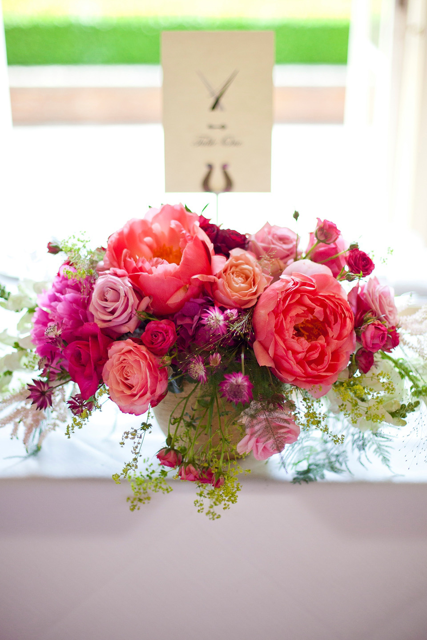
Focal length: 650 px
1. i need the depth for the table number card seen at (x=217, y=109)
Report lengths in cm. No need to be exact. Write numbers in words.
Seventy-four centimetres
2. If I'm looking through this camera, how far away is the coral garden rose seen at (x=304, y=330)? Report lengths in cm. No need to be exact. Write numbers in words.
Fifty-three centimetres
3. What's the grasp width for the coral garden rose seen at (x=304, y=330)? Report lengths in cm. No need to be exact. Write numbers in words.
Ten centimetres
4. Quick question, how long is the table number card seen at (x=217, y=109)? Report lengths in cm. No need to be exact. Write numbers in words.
Eighteen centimetres
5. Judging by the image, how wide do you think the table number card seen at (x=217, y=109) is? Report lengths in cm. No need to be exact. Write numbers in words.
Twelve centimetres
